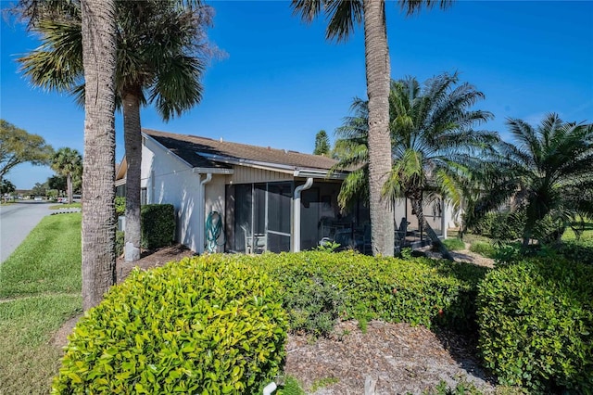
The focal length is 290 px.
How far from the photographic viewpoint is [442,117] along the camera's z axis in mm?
8398

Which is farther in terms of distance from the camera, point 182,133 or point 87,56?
point 182,133

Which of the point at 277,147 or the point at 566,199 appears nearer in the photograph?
the point at 566,199

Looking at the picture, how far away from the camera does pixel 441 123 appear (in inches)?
321

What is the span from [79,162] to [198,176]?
5101cm

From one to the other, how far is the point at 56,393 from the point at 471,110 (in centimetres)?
988

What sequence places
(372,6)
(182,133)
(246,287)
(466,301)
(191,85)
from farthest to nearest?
(182,133), (191,85), (372,6), (466,301), (246,287)

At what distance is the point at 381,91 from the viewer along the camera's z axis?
6062 mm

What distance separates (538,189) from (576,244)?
12.7ft

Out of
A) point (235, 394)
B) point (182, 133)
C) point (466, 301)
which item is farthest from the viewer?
point (182, 133)

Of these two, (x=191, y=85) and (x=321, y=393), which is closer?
(x=321, y=393)

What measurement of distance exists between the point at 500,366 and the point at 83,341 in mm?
3958

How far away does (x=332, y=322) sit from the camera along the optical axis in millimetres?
4199

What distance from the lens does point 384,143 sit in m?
6.06

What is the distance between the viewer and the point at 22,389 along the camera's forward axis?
303 cm

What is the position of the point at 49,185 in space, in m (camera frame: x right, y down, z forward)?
(-62.21, -2.92, 72.56)

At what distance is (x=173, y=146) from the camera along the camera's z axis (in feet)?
39.4

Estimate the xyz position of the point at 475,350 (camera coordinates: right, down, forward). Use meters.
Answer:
(2.47, 2.10, 3.97)

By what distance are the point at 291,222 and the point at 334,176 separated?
189 centimetres

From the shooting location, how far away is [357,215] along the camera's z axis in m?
11.2

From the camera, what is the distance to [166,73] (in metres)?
8.61

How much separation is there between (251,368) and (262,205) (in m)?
7.14

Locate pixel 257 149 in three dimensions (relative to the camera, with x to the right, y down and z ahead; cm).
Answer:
(-209, -254, 1530)
